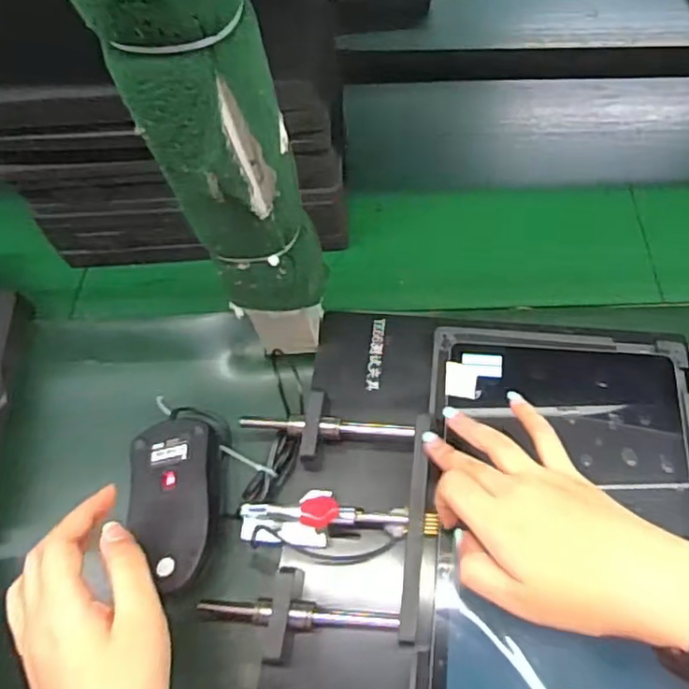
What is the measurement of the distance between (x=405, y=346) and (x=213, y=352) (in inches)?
5.99

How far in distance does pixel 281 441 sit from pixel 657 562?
25.7 cm

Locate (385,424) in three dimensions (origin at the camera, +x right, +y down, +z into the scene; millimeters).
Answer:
(33, 52, 439)

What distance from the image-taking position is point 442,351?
0.458 meters

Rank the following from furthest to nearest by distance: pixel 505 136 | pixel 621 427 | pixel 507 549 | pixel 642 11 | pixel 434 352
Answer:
1. pixel 642 11
2. pixel 505 136
3. pixel 434 352
4. pixel 621 427
5. pixel 507 549

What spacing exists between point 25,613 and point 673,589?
12.52 inches

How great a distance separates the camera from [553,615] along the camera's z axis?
310mm

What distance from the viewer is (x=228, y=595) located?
44.1 cm

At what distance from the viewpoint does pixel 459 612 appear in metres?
0.388

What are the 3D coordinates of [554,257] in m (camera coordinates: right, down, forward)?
(0.194, -0.081, 0.532)

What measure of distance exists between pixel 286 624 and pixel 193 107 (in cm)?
29.2

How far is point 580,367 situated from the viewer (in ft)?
1.433

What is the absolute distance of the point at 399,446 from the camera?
44.1 cm

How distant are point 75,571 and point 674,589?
0.298 m

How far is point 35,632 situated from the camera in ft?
1.137

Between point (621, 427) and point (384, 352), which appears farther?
point (384, 352)

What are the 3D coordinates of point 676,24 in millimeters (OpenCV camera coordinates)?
(411, -395, 660)

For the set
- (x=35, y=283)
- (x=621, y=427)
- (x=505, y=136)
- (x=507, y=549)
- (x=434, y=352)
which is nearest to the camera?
(x=507, y=549)

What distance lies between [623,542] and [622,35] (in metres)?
0.609

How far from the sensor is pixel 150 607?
0.352 meters

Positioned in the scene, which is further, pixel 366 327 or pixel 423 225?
pixel 423 225

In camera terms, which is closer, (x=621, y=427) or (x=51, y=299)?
(x=621, y=427)

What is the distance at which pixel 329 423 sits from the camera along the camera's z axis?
0.434m
